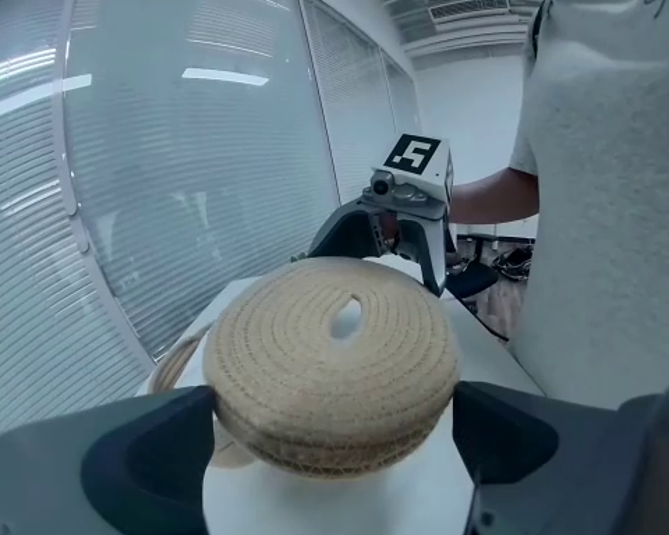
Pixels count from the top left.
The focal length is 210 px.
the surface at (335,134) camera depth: 105.6 cm
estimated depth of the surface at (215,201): 62.5 cm
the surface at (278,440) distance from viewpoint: 7.4 cm
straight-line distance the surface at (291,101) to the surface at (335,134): 31.6 cm
